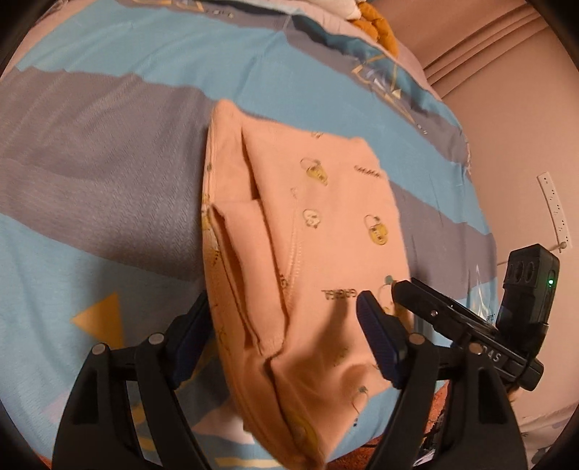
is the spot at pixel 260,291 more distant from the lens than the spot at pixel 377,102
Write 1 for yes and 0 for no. 0
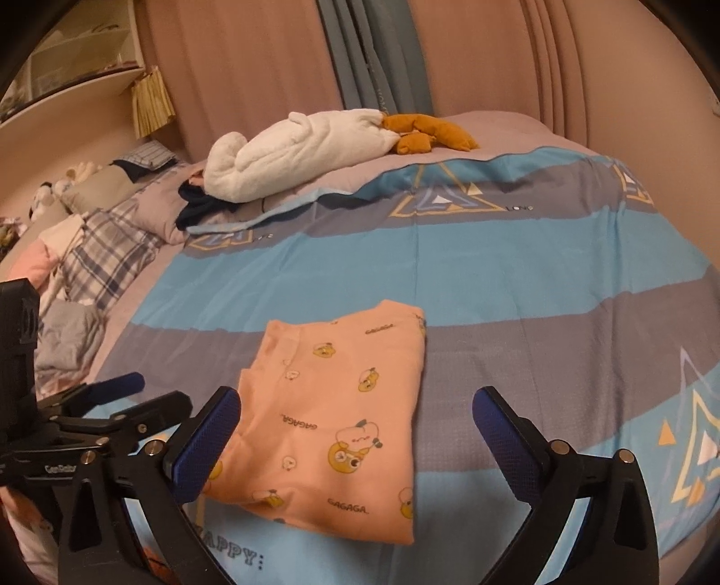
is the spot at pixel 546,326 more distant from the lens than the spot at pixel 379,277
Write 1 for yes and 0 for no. 0
